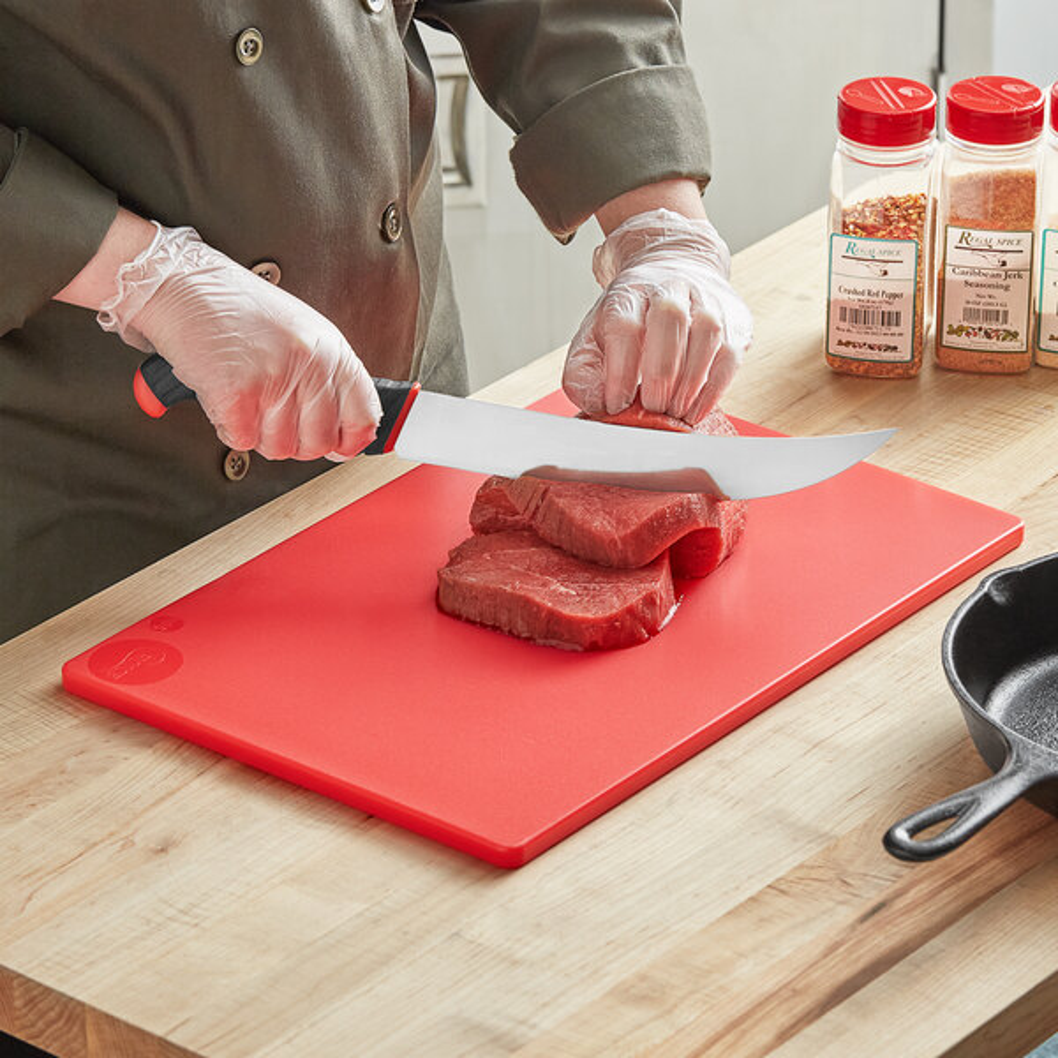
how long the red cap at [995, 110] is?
0.06 m
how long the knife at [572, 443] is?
0.42 m
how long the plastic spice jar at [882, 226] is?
0.18 m
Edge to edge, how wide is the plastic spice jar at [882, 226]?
0.06 m
